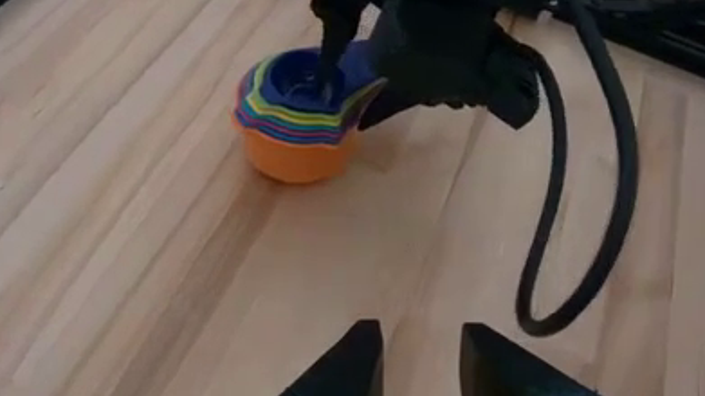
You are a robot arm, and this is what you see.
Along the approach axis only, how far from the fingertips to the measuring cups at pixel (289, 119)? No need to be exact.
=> Approximately 28 centimetres.
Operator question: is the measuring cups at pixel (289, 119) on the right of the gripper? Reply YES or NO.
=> NO
